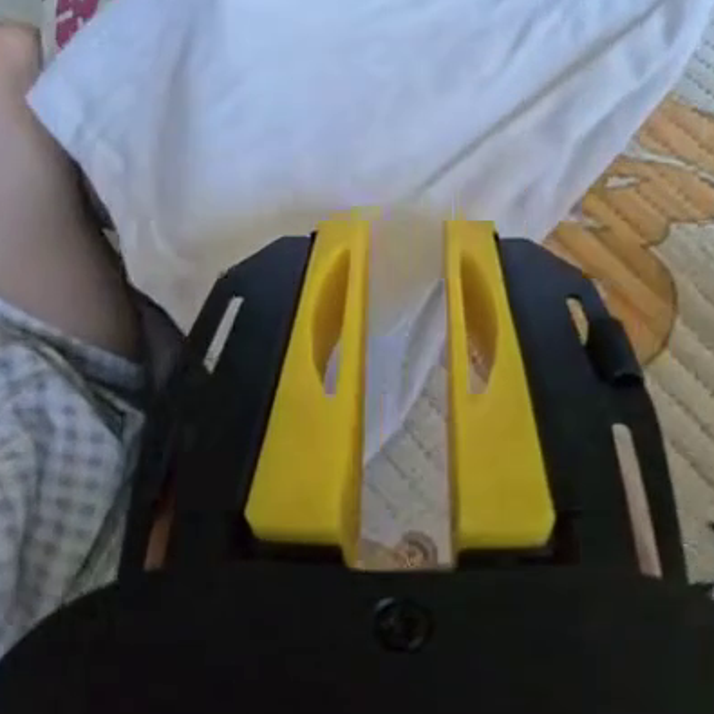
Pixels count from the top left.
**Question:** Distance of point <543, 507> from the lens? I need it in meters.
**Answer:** around 0.065 m

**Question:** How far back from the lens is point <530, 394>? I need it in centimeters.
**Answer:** around 7.6 cm

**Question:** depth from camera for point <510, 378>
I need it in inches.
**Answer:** around 3.1 in

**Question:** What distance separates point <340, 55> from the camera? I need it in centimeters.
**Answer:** around 20.7 cm

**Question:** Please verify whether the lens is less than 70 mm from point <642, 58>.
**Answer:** no

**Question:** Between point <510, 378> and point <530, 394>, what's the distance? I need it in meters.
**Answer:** around 0.004 m

